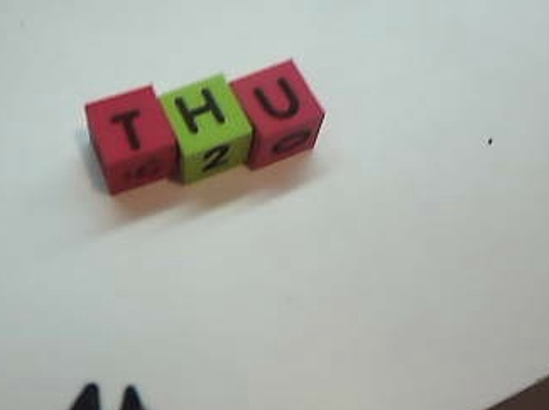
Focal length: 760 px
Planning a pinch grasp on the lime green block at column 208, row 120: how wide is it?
0.049 m

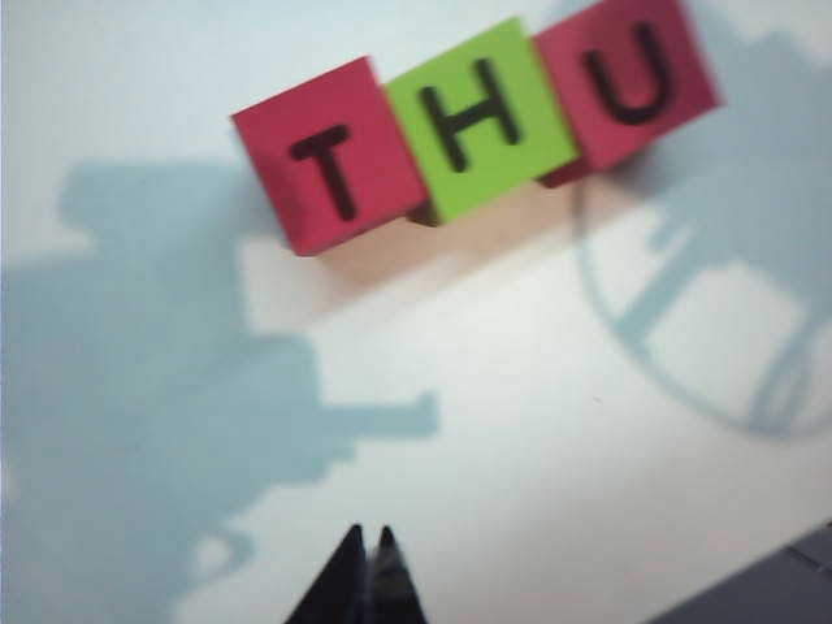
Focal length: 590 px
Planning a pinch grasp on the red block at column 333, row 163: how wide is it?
0.049 m

